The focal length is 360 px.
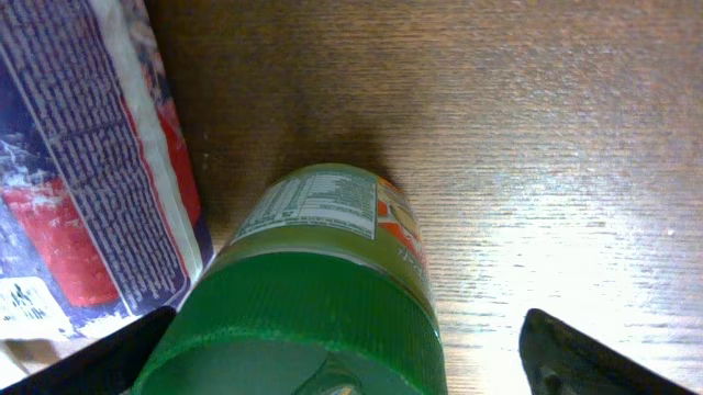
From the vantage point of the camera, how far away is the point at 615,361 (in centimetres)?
6.5

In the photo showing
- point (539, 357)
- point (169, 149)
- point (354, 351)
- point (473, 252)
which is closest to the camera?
point (354, 351)

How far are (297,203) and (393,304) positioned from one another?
39 millimetres

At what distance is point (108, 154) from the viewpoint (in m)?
0.093

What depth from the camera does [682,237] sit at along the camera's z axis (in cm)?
13.3

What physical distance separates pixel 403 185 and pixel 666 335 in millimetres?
134

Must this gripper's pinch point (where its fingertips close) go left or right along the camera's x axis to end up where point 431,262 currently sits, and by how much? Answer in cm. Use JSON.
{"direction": "right", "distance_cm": 3.4}

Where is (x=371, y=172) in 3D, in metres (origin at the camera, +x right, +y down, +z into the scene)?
(0.009, -0.009, 0.132)

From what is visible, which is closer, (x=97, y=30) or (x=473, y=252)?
(x=97, y=30)

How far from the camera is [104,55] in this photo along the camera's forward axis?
0.090 meters

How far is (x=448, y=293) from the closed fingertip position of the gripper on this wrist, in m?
0.073

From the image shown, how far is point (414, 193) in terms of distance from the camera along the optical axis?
0.134 meters

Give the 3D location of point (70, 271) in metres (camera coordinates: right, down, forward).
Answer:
(-0.074, 0.020, 0.094)

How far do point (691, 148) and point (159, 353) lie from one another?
0.166 meters

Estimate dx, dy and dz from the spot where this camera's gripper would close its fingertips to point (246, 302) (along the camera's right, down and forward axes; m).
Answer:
(-0.019, -0.015, -0.027)

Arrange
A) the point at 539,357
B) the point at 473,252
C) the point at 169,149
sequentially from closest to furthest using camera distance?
the point at 539,357 → the point at 169,149 → the point at 473,252

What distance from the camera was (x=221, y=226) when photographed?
0.148m

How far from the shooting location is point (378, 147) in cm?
12.8

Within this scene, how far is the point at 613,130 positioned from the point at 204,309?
5.29 inches

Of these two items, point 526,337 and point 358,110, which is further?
point 358,110

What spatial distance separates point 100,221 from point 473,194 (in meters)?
0.119

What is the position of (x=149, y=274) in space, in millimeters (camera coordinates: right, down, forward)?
(-61, 24, 108)

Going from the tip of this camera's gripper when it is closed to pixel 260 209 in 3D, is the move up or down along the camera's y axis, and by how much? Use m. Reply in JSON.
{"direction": "up", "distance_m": 0.031}

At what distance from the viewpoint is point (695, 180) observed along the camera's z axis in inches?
4.85

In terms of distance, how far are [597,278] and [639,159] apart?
51 mm

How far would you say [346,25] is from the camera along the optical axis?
11.2cm

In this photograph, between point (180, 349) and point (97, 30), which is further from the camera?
point (97, 30)
